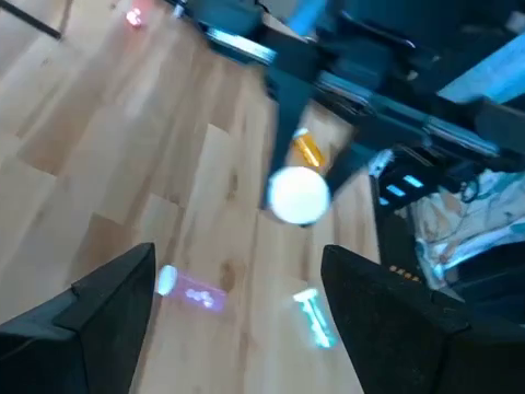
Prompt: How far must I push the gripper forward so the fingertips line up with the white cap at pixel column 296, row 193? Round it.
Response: 8 centimeters

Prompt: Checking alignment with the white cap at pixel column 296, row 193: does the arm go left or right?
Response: right

